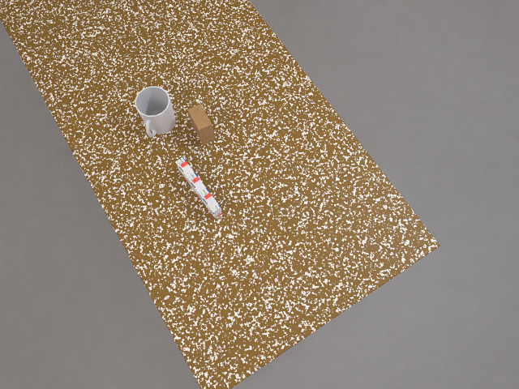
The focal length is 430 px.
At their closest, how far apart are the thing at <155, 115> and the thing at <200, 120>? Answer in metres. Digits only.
0.045

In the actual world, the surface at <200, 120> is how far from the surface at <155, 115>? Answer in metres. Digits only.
0.116

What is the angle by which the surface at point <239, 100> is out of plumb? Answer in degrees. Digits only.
90

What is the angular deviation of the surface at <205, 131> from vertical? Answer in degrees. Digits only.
1

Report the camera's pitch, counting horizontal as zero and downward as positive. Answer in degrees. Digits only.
71

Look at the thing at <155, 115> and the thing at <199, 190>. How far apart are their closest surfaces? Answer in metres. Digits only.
0.106

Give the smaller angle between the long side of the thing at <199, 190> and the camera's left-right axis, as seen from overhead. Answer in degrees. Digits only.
53

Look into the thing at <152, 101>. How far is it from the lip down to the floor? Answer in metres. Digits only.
0.105

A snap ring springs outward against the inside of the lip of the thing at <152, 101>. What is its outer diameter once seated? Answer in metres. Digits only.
0.084

